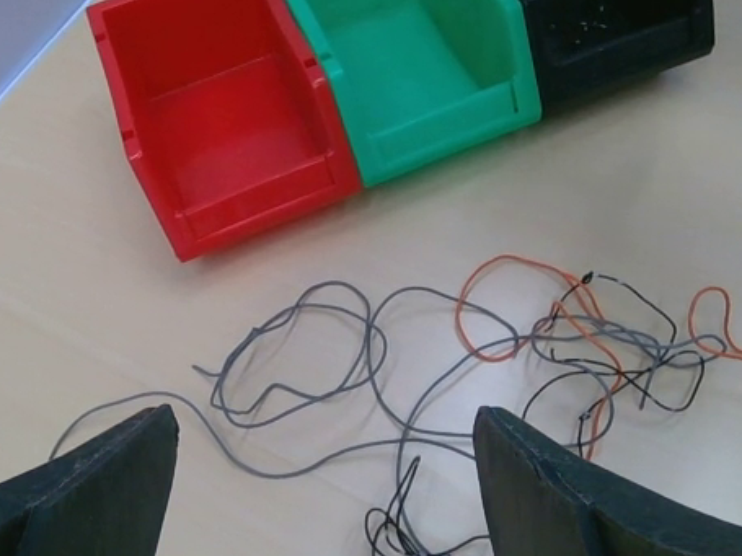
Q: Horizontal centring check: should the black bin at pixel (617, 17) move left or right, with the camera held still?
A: Left
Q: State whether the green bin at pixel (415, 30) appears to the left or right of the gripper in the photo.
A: Right
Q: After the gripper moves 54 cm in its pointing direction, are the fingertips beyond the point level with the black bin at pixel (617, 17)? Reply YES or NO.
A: YES
